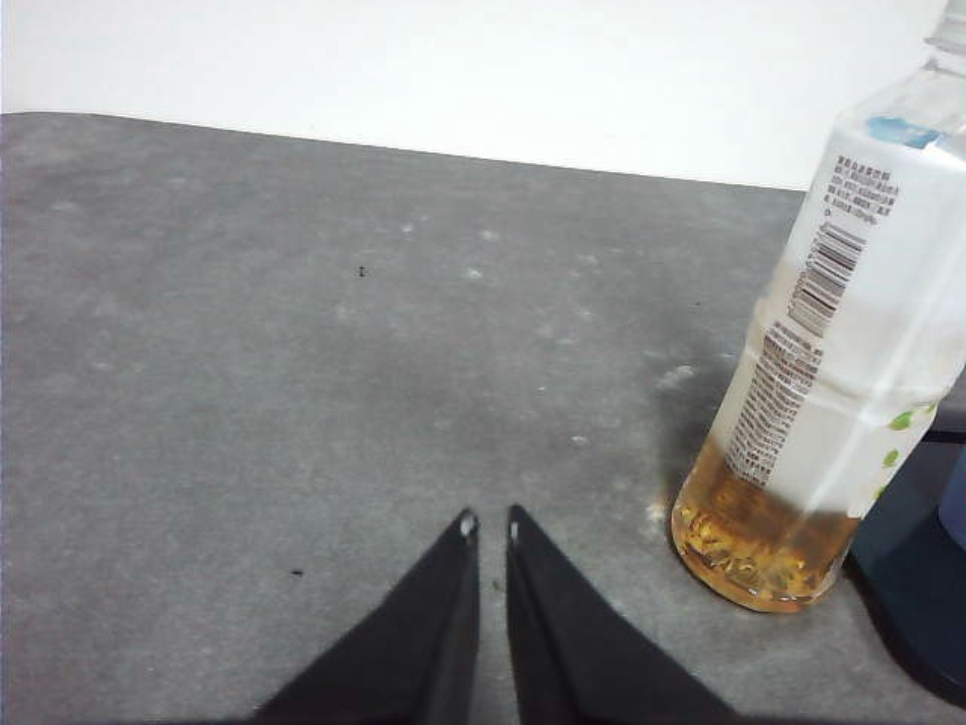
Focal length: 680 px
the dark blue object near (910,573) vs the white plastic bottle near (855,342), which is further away The dark blue object.
